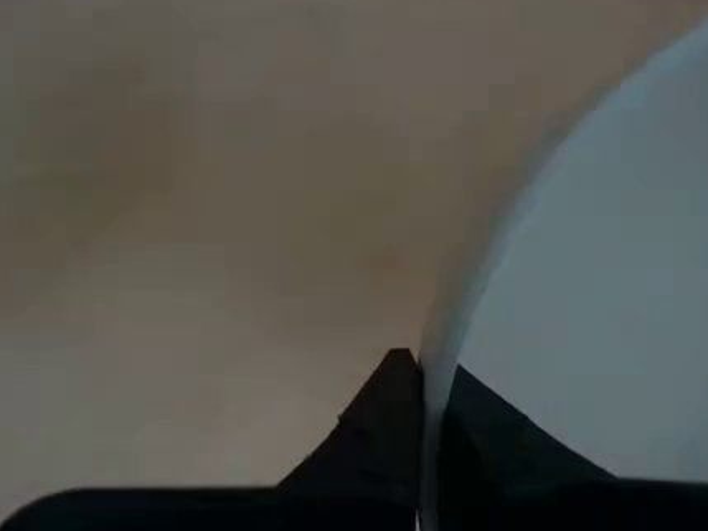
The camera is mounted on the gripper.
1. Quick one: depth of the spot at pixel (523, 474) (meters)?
Approximately 0.058 meters.
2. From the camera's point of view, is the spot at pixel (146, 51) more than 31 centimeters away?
No.
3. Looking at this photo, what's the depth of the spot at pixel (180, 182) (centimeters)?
Approximately 15.1 centimeters.
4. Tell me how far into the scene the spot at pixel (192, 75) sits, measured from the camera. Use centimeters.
Approximately 14.6 centimeters.
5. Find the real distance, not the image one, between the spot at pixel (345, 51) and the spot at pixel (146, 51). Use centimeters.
Approximately 5.7 centimeters.
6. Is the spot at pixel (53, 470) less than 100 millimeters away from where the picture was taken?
No.
